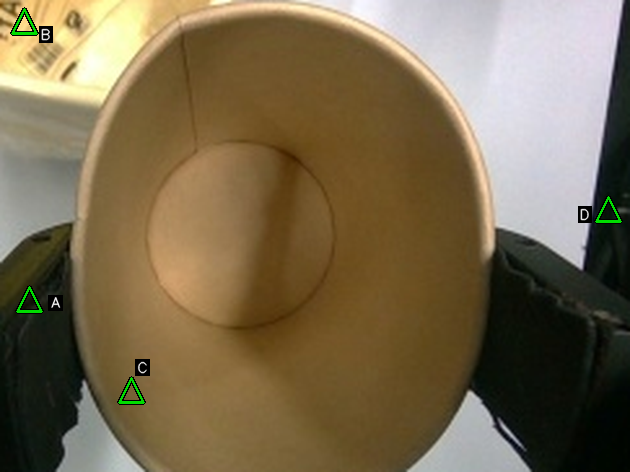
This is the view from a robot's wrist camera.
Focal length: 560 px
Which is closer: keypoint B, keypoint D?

keypoint B

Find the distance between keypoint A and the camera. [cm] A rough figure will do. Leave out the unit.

7

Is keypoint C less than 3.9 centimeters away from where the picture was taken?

Nope.

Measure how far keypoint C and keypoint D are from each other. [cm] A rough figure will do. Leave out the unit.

40

